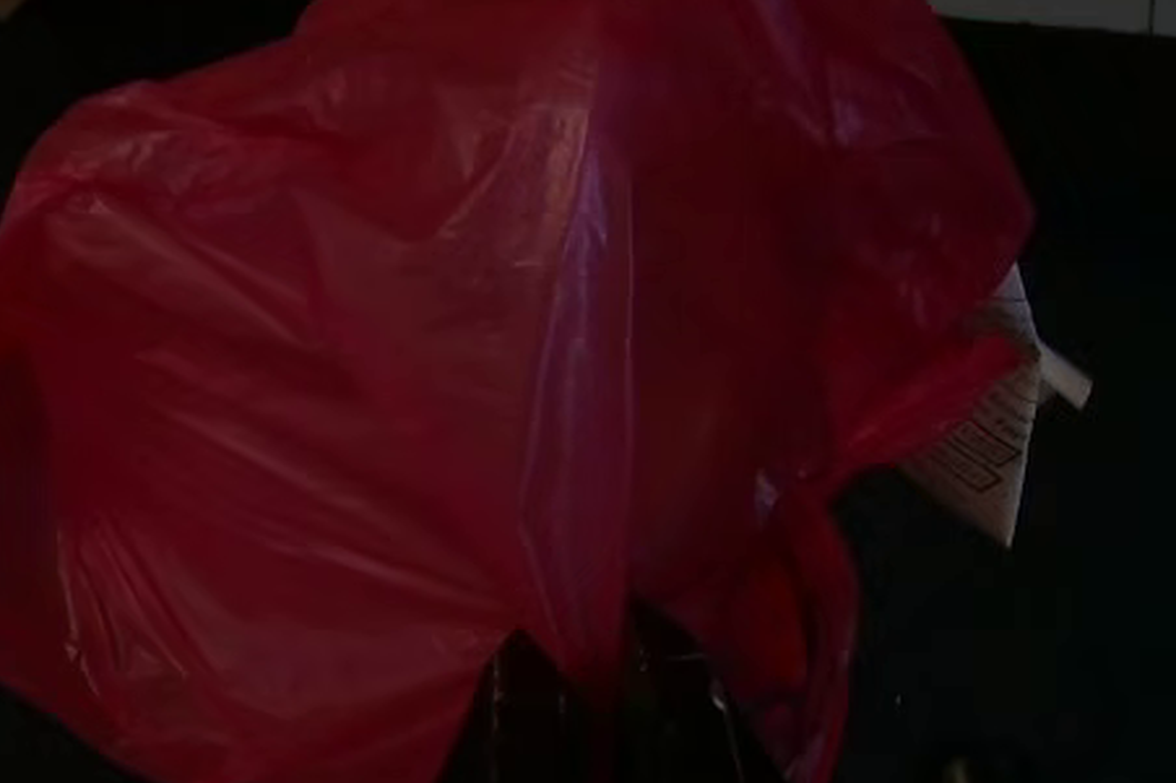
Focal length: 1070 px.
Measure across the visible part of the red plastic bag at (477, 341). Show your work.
Real size: about 11.8 cm
Opposite edges: (181, 78), (844, 667)
Size in the image = sqrt((844 - 181)^2 + (667 - 78)^2) = 887 px
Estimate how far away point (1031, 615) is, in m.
0.67
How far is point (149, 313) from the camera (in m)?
0.13
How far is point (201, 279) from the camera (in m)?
0.13
